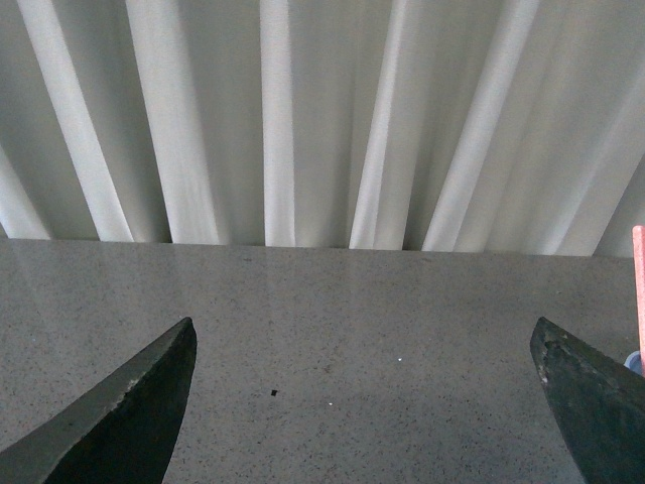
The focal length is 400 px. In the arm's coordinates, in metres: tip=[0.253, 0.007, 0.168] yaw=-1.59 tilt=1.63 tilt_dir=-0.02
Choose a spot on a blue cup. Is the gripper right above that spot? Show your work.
Blue cup: pixel (634, 359)
Spot straight below the gripper: below the picture
Error right in the picture ≈ 0.264 m
Error up in the picture ≈ 0.181 m
Picture right, in the arm's axes = (cos(yaw), sin(yaw)) = (cos(-1.59), sin(-1.59)) = (-0.019, -1.000)
Picture up, in the arm's axes = (-sin(yaw), cos(yaw)) = (1.000, -0.019)
Move = error right × picture right + error up × picture up = 0.264 × (-0.019, -1.000) + 0.181 × (1.000, -0.019) = (0.176, -0.267) m
Target = tip + move = (0.253, 0.007) + (0.176, -0.267) = (0.429, -0.260) m
Length of the move = √(0.176² + (-0.267)²) = 0.320 m
Lined up (within 0.02 m)? 0.320 ≥ 0.02, so no
